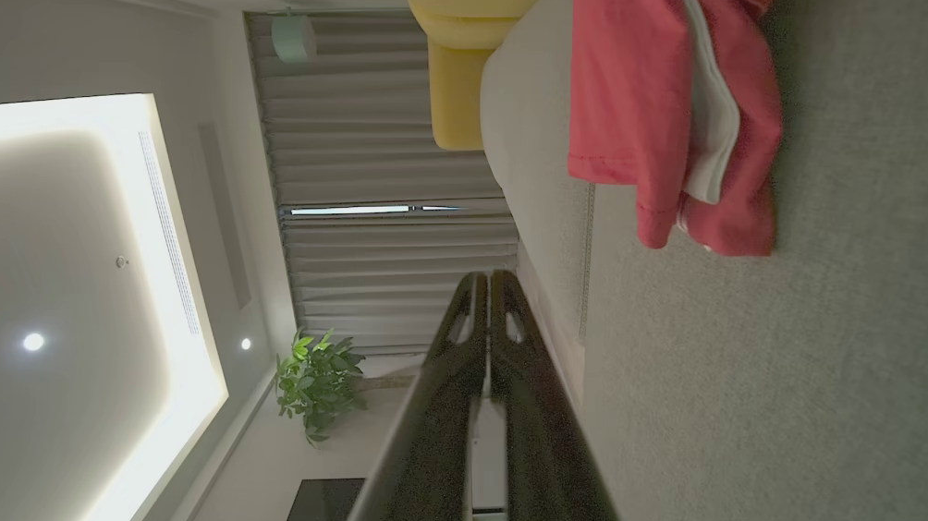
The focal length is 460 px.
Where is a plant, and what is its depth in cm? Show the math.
Position in the image: (317, 372)
Edge pixels: (279, 414), (356, 354)
Apparent span = sqrt((356 - 279)**2 + (414 - 354)**2) = 98 px
Real span ~ 74.1 cm
Depth = focal length * real span / apparent span = 460 * 74.1 / 98 = 347.8 cm
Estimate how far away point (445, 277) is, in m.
4.068
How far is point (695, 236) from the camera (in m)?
0.185
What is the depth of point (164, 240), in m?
2.731
